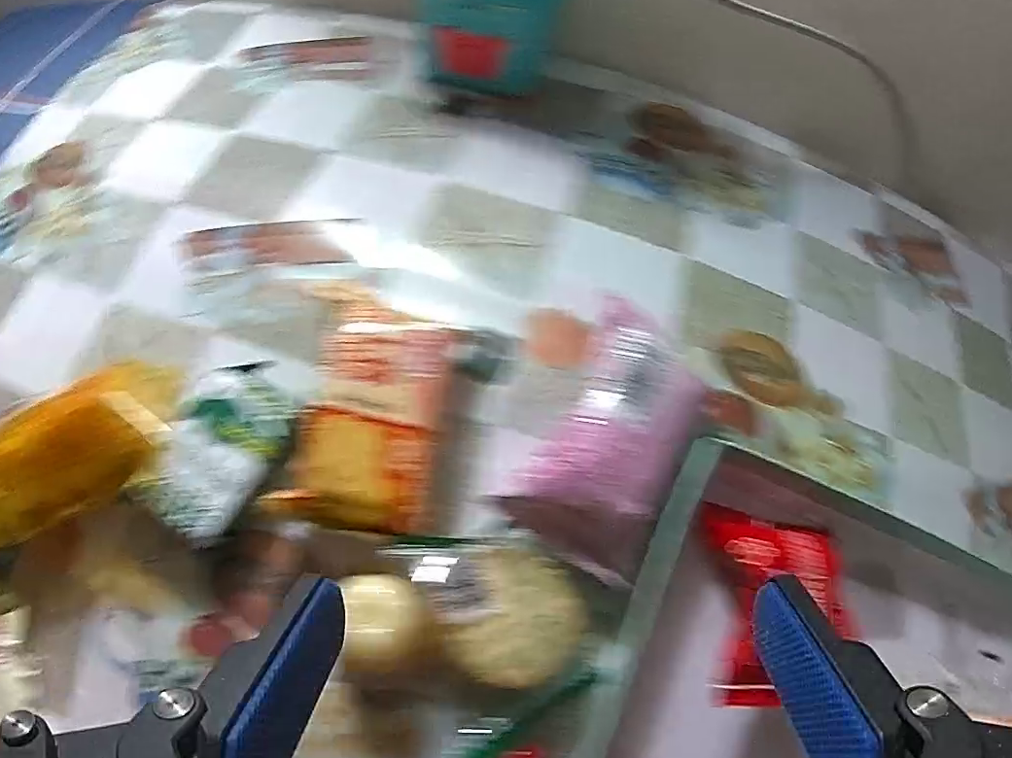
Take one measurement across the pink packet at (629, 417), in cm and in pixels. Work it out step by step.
True size ≈ 9.0 cm
Edges: (558, 550), (669, 344)
Apparent size = √((669 − 558)² + (550 − 344)²) = 234 px
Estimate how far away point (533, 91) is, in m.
0.333
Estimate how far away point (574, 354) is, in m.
0.264
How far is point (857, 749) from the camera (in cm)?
6.0
